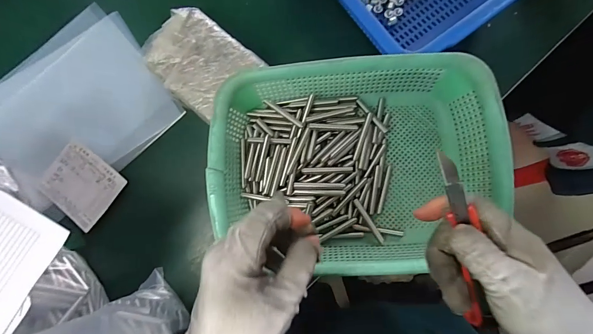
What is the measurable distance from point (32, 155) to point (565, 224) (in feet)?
5.26

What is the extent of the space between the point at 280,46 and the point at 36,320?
27.06 inches

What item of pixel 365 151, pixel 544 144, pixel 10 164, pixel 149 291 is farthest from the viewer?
pixel 544 144

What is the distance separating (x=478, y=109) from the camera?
0.32 m

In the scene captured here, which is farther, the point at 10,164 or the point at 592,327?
the point at 10,164

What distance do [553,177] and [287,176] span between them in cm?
74.2

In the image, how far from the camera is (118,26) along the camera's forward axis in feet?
1.52

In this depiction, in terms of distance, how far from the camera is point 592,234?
79.5 centimetres

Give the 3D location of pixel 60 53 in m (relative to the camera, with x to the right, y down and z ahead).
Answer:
(-0.345, -0.165, 0.457)

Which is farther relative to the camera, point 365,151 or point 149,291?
point 149,291

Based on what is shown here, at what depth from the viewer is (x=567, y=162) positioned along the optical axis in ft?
2.28

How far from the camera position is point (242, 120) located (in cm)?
37.6

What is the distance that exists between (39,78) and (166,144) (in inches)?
8.01

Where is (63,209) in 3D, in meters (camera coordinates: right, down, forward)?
(-0.333, 0.060, 0.448)

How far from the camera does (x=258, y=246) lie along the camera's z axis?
0.19 meters

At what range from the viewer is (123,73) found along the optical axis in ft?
1.50

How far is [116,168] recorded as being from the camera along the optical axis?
450 mm

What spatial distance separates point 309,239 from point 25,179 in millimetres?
478

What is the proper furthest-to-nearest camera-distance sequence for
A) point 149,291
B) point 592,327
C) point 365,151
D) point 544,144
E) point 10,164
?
point 544,144, point 10,164, point 149,291, point 365,151, point 592,327

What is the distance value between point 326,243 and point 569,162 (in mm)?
662

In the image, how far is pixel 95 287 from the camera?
0.42m

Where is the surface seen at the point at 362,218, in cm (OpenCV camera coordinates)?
(7.8, 6.0, 37.0)

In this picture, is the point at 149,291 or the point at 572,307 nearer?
the point at 572,307
